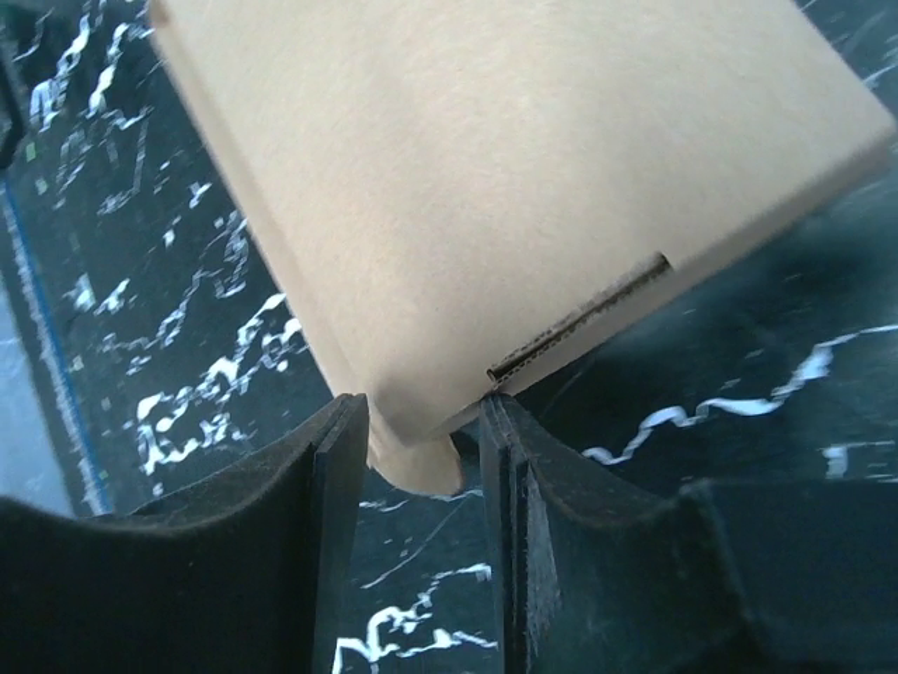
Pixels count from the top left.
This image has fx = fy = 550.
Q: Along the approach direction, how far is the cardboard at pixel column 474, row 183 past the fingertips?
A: 0.051 m
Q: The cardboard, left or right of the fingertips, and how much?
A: 0.016 m to the right
